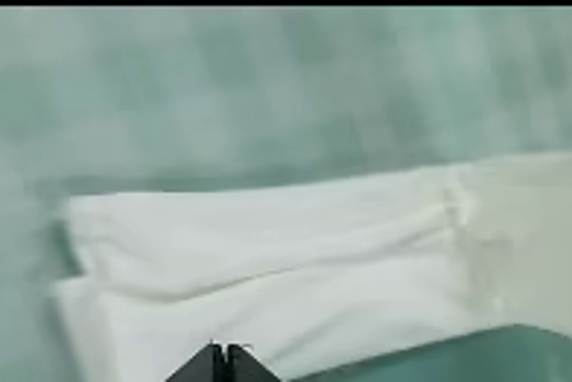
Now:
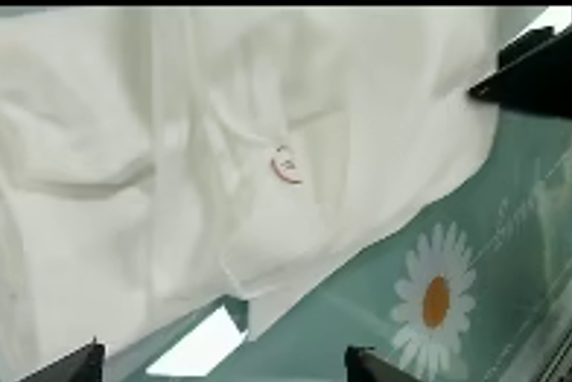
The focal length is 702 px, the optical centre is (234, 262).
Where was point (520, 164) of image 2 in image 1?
[536, 359]
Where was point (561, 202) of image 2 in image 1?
out of view
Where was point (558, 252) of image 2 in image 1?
out of view
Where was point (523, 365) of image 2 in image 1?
out of view
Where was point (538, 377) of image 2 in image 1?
out of view
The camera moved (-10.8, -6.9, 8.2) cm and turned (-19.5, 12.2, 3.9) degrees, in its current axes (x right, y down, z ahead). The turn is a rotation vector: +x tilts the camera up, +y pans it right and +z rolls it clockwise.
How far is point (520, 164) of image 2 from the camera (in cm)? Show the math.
Match in image 1: (536, 359)
Lens distortion: small
Corrected for the turn = (536, 359) rotated by (19.5, -12.2, -3.9) degrees = (371, 103)
Disparity in x = 371 − 520 = -149 px
Pixels from centre = 371 − 234 = 137 px
Depth = (focal length × move right − pixels from centre × move ahead) ÷ disparity = (702 × (-10.8) − 137 × 8.2) ÷ (-149) = (-7581.6 − 1123.4) ÷ (-149) = -8705 ÷ (-149) = 58.4 cm
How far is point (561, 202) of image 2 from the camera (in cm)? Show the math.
Match in image 1: out of view, so can't triangulate
Estimated depth ≈ 66.0 cm
